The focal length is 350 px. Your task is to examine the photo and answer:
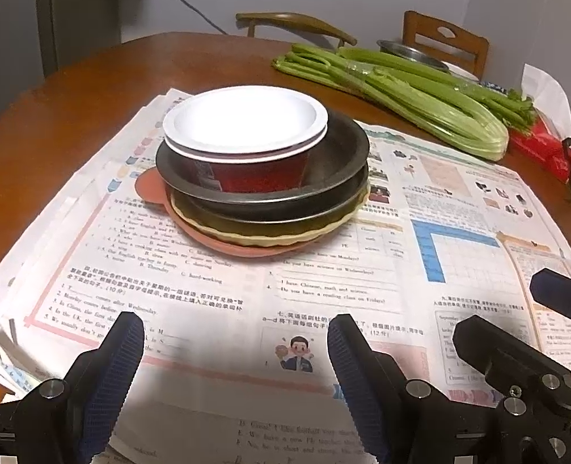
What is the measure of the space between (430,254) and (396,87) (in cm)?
31.0

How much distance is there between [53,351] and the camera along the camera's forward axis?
16.0 centimetres

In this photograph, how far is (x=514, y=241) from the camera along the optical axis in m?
0.33

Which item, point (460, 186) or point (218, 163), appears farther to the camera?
point (460, 186)

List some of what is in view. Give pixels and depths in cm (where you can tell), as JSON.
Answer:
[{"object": "red bowl", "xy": [246, 123], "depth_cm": 24.2}, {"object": "cream fluted dish", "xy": [335, 226], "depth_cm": 21.3}, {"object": "salmon plate", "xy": [155, 192], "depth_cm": 23.4}, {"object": "dark metal pan", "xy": [335, 174]}, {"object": "round table", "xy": [47, 134], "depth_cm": 31.3}]

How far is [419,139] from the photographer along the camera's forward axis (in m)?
0.46

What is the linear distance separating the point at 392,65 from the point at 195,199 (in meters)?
0.55

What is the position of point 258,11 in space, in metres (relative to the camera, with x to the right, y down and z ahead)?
(-0.084, -0.913, 1.246)

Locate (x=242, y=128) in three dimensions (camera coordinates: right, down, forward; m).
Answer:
(-0.029, -0.073, 0.240)

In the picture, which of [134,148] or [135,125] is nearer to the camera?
[134,148]

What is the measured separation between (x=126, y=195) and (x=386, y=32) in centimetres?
149.4

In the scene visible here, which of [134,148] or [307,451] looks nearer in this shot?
[307,451]

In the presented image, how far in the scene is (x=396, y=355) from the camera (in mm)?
206

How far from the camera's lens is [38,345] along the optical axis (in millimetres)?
159

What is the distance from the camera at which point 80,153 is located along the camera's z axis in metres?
0.30

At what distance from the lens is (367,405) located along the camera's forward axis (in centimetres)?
8.1

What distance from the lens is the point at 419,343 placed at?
0.22 metres

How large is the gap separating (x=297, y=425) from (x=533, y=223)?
1.290ft
